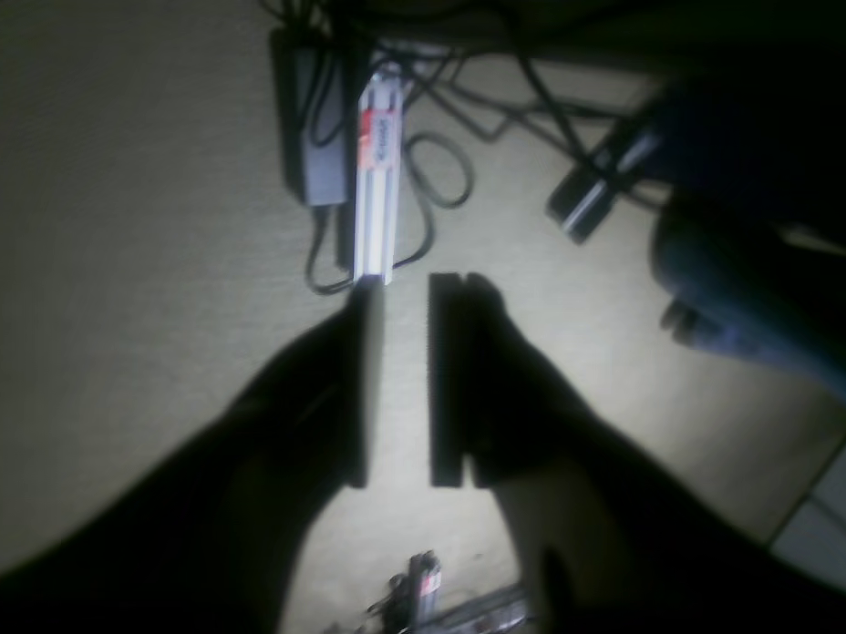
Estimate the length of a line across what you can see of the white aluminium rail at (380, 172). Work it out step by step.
True size ≈ 6.4 cm
Edges: (354, 171), (399, 173)
Size in the image = √((399 − 354)² + (173 − 171)²) = 45 px
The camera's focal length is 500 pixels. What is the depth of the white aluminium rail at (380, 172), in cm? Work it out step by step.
Distance from the camera = focal length × true size ÷ size in the image = 500 × 6.4 ÷ 45 = 71.1 cm
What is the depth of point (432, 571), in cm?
125.3
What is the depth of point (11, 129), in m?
0.548
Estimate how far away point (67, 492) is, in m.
0.783
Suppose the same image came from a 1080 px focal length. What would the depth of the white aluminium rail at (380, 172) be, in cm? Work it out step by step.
Distance from the camera = focal length × true size ÷ size in the image = 1080 × 6.4 ÷ 45 = 153.6 cm
